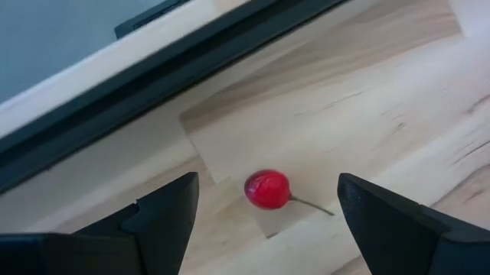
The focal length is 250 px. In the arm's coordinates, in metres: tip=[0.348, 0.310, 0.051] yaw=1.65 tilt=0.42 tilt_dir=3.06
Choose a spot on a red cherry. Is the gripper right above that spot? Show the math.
Red cherry: at (267, 189)
Where the gripper would land: (265, 179)
Error right in the image: about 0.001 m
Error up in the image: about -0.005 m
Image right, in the arm's axes = (cos(yaw), sin(yaw)) = (cos(1.65), sin(1.65)) = (-0.079, 0.997)
Image up, in the arm's axes = (-sin(yaw), cos(yaw)) = (-0.997, -0.079)
Move = error right * image right + error up * image up = 0.001 * (-0.079, 0.997) + (-0.005) * (-0.997, -0.079) = (0.005, 0.001) m
Target = tip + move = (0.348, 0.310) + (0.005, 0.001) = (0.353, 0.311) m
Distance to move = sqrt(0.005^2 + 0.001^2) = 0.005 m
Lined up (within 0.02 m)? 0.005 < 0.02, so yes
